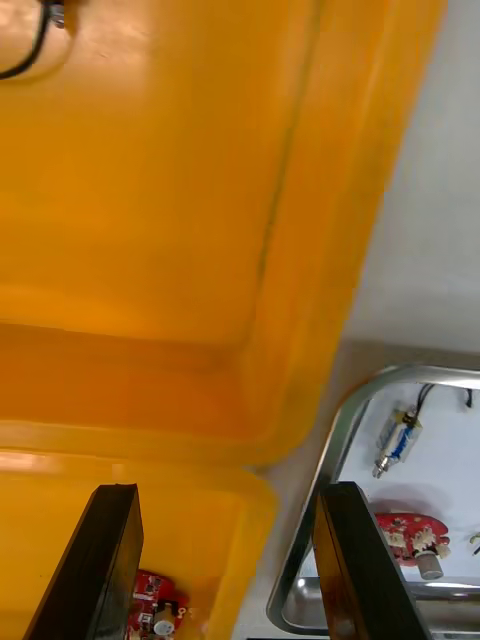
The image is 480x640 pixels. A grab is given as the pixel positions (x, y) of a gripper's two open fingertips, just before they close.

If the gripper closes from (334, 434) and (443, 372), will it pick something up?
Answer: No

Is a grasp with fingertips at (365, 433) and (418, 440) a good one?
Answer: Yes

